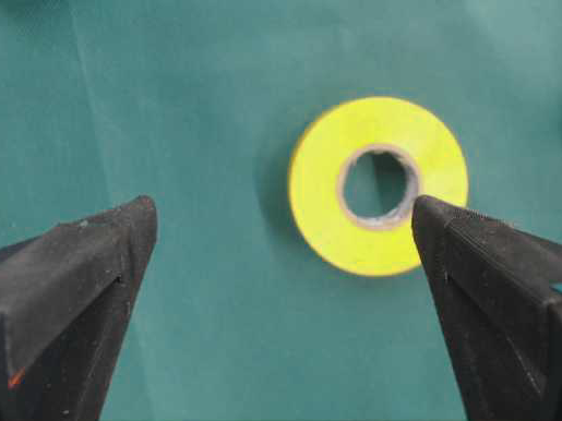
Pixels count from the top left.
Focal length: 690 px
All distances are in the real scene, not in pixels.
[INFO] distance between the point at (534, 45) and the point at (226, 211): 15.7 cm.
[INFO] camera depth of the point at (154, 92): 30.0 cm.
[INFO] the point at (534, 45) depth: 30.9 cm.
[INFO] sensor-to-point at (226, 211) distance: 30.8 cm.
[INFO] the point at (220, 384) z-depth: 31.8 cm.
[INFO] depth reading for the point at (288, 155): 30.8 cm.
